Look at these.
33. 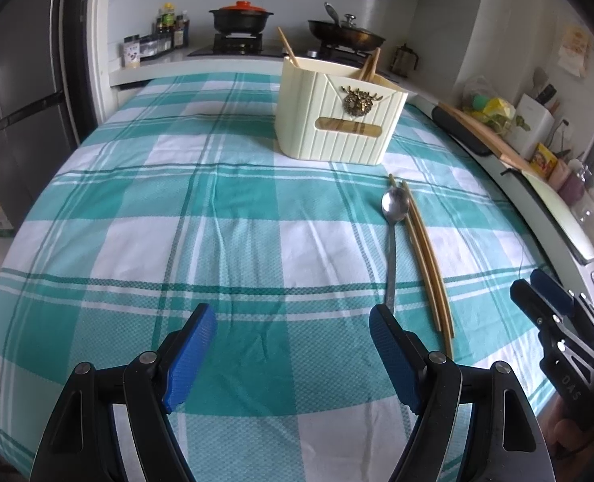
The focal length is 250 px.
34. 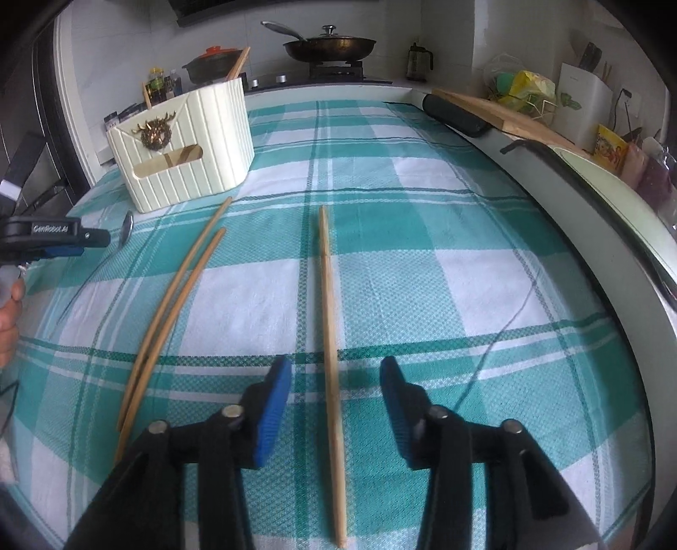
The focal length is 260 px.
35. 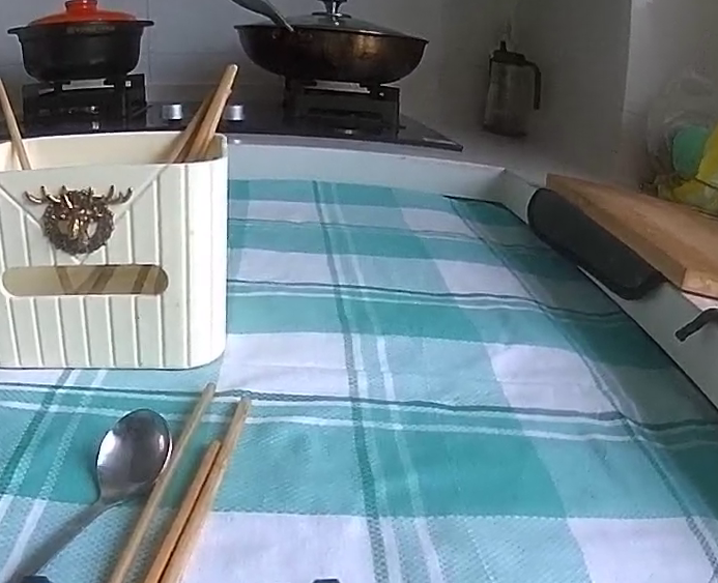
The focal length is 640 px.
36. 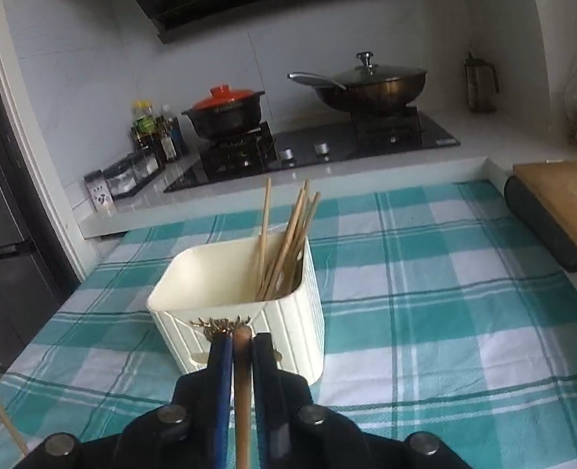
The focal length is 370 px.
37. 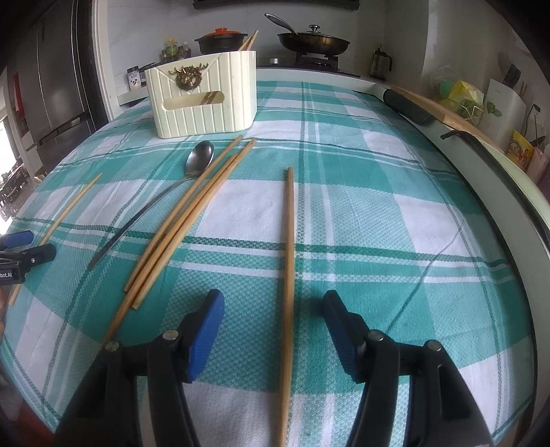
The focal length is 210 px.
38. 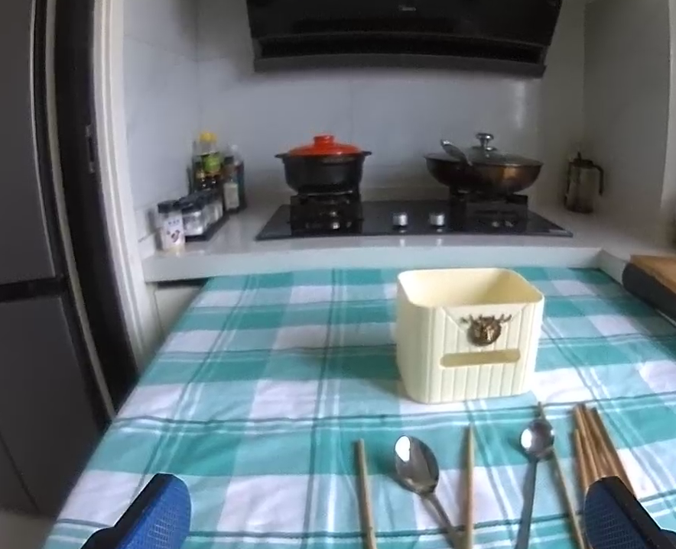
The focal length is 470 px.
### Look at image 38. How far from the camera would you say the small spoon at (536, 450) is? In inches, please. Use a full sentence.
The z-distance from the camera to the small spoon at (536, 450) is 16.7 inches.

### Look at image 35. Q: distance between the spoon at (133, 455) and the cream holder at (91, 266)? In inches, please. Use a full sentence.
The straight-line distance between the spoon at (133, 455) and the cream holder at (91, 266) is 4.9 inches.

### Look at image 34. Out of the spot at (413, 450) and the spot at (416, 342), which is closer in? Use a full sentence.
Comparing the spot at (413, 450) with the spot at (416, 342), the nearer to the camera is the spot at (413, 450).

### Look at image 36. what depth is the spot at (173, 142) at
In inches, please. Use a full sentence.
Seen from the camera, the spot at (173, 142) lies at a depth of 48.9 inches.

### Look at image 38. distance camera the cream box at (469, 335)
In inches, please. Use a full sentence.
The range from the camera to the cream box at (469, 335) is 19.8 inches.

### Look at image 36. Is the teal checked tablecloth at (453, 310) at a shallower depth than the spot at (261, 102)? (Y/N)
Y.

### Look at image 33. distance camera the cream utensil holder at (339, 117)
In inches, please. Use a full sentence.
The distance from the camera to the cream utensil holder at (339, 117) comes out to 11.1 inches.

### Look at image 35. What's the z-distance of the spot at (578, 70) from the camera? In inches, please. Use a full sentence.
The distance between the lens and the spot at (578, 70) is 41.5 inches.

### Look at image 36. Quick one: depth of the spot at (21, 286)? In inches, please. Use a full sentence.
Seen from the camera, the spot at (21, 286) lies at a depth of 38.8 inches.

